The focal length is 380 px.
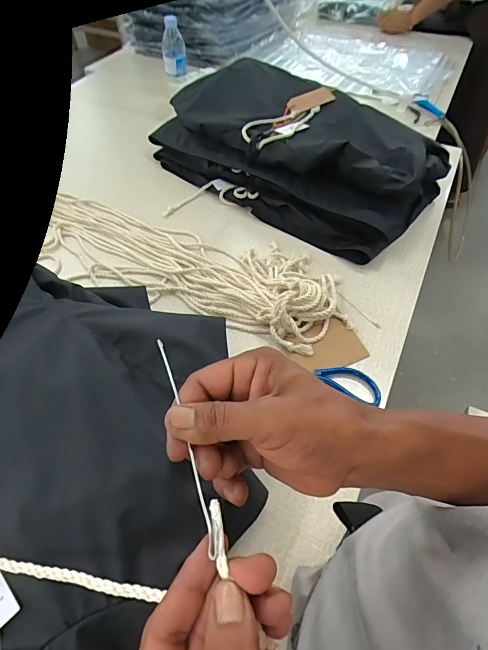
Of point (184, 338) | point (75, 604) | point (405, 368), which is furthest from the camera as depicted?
point (405, 368)

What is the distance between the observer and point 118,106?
1.214m

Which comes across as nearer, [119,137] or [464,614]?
[464,614]

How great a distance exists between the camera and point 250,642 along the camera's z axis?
16.3cm

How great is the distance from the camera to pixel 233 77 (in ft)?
2.874

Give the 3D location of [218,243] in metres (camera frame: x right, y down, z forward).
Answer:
(-0.052, -0.163, 0.765)

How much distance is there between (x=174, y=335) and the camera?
41.1 centimetres

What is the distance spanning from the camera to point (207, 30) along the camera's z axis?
120.8 centimetres

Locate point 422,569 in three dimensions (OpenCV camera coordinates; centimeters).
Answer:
(10.4, 14.2, 22.7)

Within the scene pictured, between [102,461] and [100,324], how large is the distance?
14.4cm

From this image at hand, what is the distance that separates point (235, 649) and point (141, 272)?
0.633 m

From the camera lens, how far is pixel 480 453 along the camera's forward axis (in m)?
0.235

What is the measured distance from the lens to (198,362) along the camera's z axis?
396 mm

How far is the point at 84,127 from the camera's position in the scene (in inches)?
45.72

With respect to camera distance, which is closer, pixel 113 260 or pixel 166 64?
pixel 113 260

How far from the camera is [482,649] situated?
0.161 m

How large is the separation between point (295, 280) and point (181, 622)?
502mm

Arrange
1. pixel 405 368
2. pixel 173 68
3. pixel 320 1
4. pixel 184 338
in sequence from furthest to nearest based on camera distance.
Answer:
pixel 320 1
pixel 405 368
pixel 173 68
pixel 184 338

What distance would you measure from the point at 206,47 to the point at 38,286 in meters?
1.179

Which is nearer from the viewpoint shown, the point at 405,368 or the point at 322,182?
the point at 322,182

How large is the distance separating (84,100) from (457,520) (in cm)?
146.7

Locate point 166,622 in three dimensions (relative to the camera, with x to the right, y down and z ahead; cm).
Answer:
(-3.5, 13.4, 17.7)

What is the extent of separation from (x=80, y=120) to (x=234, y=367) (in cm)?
126.9
